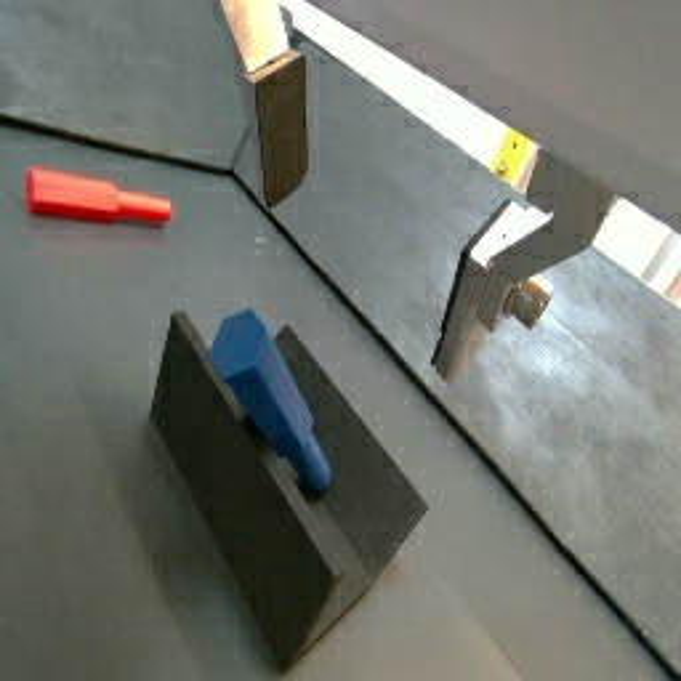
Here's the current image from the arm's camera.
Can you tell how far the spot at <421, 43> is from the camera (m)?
0.076 metres
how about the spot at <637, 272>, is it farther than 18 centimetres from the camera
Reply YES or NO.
YES
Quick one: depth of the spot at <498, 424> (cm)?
35.1 centimetres
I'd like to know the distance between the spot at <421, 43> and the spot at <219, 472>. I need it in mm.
151 millimetres
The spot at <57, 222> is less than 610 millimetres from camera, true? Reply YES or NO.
YES
